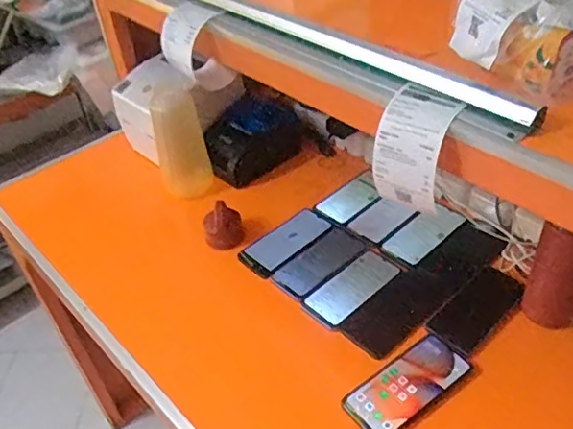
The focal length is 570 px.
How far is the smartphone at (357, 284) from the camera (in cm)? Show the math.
Edge pixels: (315, 317), (384, 258)
True size parallel to the image plane ≈ 14.1 cm
Size in the image = √((384 − 315)² + (317 − 258)²) = 91 px
Distance from the camera = focal length × true size / size in the image = 570 × 14.1 / 91 = 88.3 cm
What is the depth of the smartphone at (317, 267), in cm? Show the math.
Edge pixels: (283, 290), (354, 236)
True size parallel to the image plane ≈ 14.5 cm
Size in the image = √((354 − 283)² + (290 − 236)²) = 89 px
Distance from the camera = focal length × true size / size in the image = 570 × 14.5 / 89 = 92.9 cm
